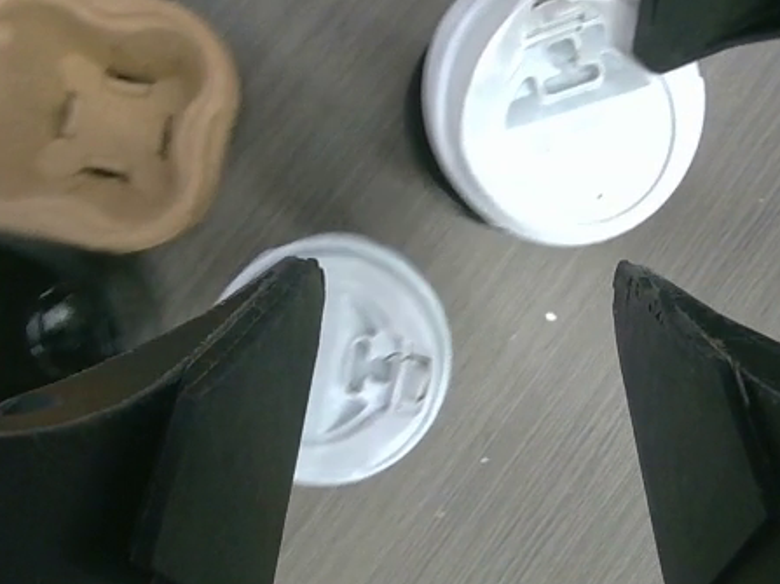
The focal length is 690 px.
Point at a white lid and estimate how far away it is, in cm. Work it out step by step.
Location: (384, 354)
Opposite edges: (305, 239), (396, 461)
Size in pixels = sqrt((396 - 305)^2 + (461 - 239)^2) = 240 px
Real size ≈ 8.7 cm
Distance = focal length * real size / size in pixels = 690 * 8.7 / 240 = 25.0 cm
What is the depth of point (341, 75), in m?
0.345
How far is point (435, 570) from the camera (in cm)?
34.3
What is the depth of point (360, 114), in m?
0.346
